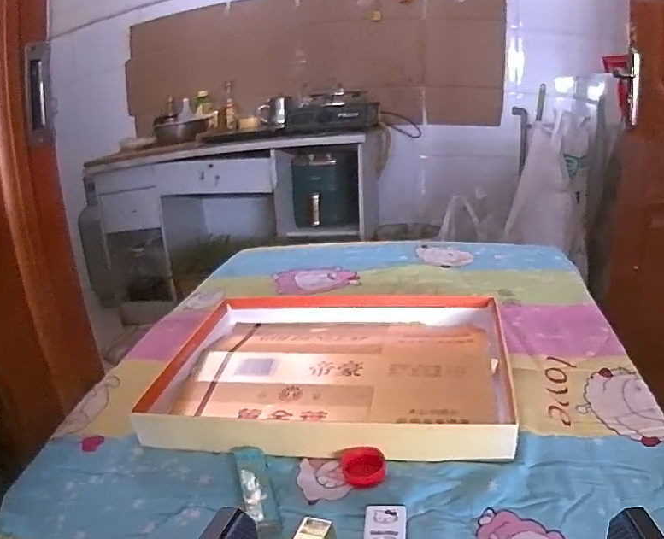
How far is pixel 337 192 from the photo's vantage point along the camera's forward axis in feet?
6.609

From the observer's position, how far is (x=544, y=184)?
1.524 meters

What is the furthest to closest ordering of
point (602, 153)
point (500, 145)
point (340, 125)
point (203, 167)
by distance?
point (500, 145) → point (203, 167) → point (340, 125) → point (602, 153)

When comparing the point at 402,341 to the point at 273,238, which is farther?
the point at 273,238

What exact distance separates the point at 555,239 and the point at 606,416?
1.278 meters

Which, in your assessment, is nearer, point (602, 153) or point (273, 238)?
point (602, 153)

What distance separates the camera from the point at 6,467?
0.381m

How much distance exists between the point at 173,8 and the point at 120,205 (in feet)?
3.367

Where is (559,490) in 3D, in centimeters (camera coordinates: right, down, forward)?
(14.8, 14.4, 30.1)

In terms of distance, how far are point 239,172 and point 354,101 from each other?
0.490 metres

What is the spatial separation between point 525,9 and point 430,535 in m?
2.277

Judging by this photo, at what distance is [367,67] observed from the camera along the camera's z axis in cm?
222.2

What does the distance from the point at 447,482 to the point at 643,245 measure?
2.922ft

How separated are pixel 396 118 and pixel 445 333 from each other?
186.9cm

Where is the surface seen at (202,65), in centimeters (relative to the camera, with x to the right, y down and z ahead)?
(-64.7, -99.3, 237.0)

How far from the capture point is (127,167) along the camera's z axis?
2.055 metres

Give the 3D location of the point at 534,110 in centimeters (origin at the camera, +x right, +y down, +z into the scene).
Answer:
(84.1, -72.6, 212.1)

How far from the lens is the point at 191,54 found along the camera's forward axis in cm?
236.5

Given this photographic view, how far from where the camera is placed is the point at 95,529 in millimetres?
311

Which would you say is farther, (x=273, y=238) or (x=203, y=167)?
(x=273, y=238)

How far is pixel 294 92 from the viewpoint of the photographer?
7.607ft

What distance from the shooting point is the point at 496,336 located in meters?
0.484

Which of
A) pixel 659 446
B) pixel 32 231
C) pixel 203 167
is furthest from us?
pixel 203 167
